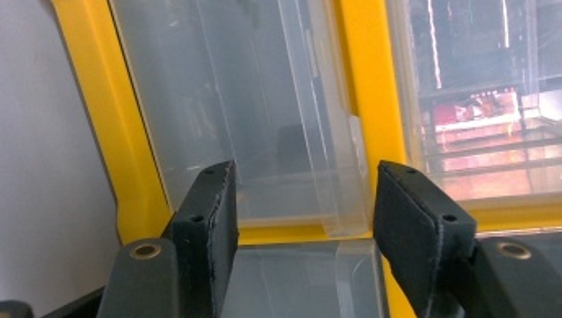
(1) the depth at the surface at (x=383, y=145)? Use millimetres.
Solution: Approximately 108 mm
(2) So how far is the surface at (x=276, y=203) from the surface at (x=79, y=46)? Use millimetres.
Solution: Approximately 91 mm
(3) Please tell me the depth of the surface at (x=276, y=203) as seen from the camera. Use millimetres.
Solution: Approximately 114 mm
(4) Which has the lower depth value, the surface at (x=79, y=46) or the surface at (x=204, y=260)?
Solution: The surface at (x=204, y=260)
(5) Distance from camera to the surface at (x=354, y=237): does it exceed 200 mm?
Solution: No
